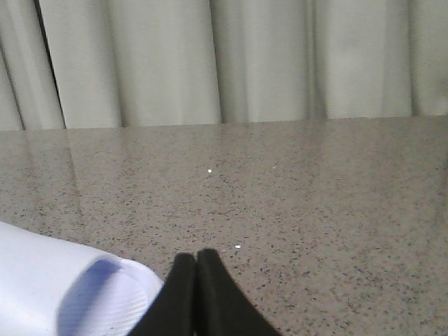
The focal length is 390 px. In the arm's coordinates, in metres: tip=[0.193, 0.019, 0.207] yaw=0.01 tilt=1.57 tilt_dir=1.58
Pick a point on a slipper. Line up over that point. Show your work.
Slipper: at (28, 293)
Going straight down, the gripper lands: below the image
Gap right in the image ≈ -0.087 m
Gap up in the image ≈ 0.063 m
Image right, in the arm's axes = (cos(yaw), sin(yaw)) = (cos(0.01), sin(0.01)) = (1.000, 0.010)
Image up, in the arm's axes = (-sin(yaw), cos(yaw)) = (-0.010, 1.000)
Move = gap right * image right + gap up * image up = -0.087 * (1.000, 0.010) + 0.063 * (-0.010, 1.000) = (-0.088, 0.062) m
Goal = tip + move = (0.193, 0.019) + (-0.088, 0.062) = (0.105, 0.081) m
Length of the move = sqrt((-0.088)^2 + 0.062^2) = 0.108 m
Lined up before moving (within 0.02 m)? 0.108 >= 0.02, so no
